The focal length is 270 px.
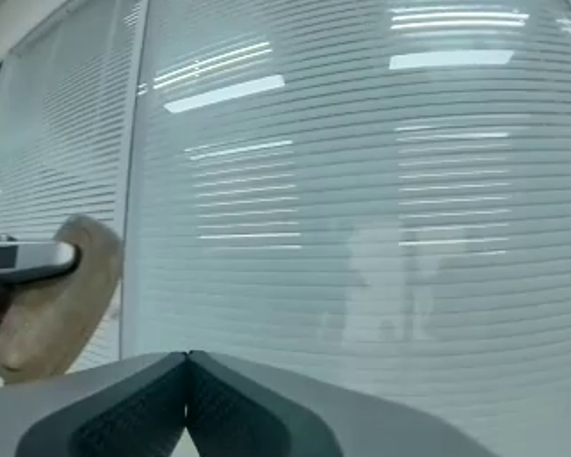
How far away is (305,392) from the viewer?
75 mm

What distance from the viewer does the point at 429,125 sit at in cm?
48.4

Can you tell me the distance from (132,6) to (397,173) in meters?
0.99

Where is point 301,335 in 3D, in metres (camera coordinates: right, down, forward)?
(0.035, 0.187, 0.474)

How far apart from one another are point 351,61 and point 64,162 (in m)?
0.84

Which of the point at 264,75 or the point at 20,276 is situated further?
the point at 264,75

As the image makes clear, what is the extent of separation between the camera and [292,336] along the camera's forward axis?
0.47 metres

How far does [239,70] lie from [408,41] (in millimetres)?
367

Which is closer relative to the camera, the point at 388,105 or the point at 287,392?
the point at 287,392

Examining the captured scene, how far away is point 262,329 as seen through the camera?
0.48 metres

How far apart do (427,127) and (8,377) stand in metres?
0.67

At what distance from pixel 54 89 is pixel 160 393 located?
1.20 meters

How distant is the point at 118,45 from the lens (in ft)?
2.13

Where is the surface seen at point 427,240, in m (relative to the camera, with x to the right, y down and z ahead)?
(0.242, 0.021, 0.465)

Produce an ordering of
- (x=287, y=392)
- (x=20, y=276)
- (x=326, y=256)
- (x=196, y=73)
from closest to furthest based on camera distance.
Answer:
(x=287, y=392) → (x=20, y=276) → (x=326, y=256) → (x=196, y=73)

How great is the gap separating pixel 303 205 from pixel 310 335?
23.0 centimetres

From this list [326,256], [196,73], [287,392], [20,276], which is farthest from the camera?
[196,73]

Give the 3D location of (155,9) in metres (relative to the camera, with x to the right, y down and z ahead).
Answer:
(-0.355, -0.711, 0.636)

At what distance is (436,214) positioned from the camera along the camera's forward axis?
0.47 m

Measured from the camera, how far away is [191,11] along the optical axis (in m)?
0.61

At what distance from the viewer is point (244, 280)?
0.50 metres

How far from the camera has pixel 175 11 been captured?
61.8 centimetres

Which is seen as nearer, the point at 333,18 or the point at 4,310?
the point at 4,310
